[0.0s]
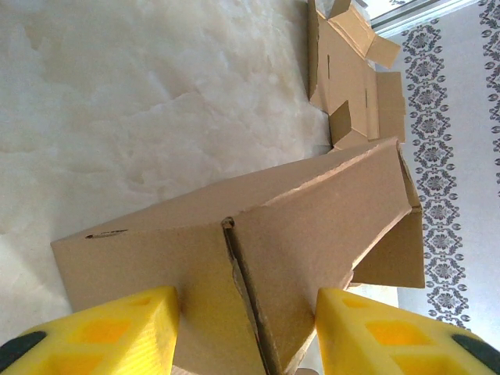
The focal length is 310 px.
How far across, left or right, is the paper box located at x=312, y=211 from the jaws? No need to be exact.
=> Right 2 cm
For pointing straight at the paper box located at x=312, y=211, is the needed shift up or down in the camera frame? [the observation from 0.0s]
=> Up
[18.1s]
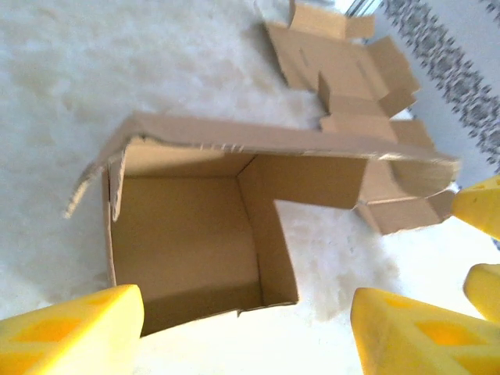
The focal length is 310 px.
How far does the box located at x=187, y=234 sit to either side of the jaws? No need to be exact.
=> Left 6 cm
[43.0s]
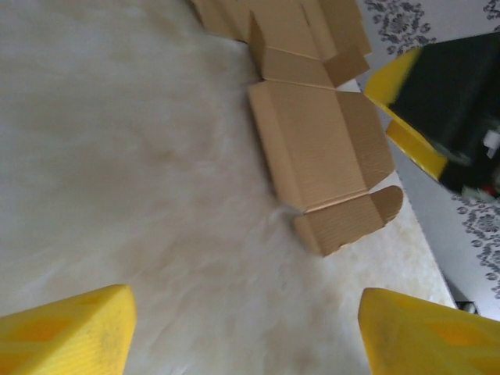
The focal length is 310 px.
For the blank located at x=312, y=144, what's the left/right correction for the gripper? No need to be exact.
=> Right 8 cm
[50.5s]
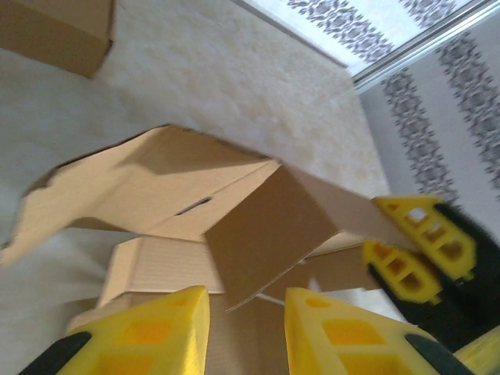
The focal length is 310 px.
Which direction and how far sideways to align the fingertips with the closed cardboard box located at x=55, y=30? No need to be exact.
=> Left 15 cm
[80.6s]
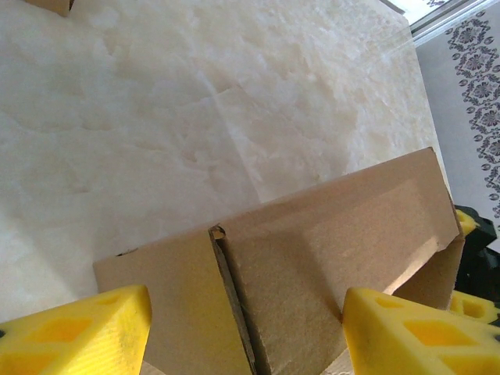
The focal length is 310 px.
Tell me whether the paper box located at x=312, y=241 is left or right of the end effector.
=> Right
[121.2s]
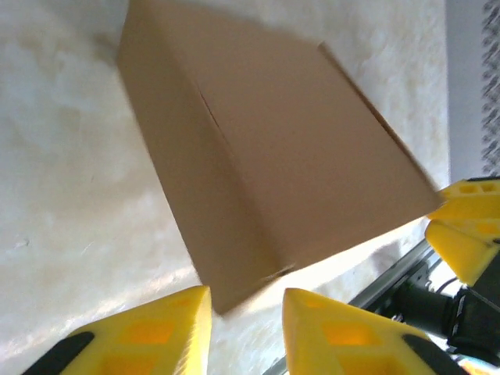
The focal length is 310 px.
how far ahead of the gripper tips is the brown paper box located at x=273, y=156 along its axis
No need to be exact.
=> Approximately 5 cm
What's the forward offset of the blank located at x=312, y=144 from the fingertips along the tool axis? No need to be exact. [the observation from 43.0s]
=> Approximately 28 cm
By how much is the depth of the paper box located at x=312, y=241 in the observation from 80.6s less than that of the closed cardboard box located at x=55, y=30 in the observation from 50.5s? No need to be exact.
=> 14 cm
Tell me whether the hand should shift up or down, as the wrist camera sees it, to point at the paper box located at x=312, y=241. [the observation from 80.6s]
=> Up
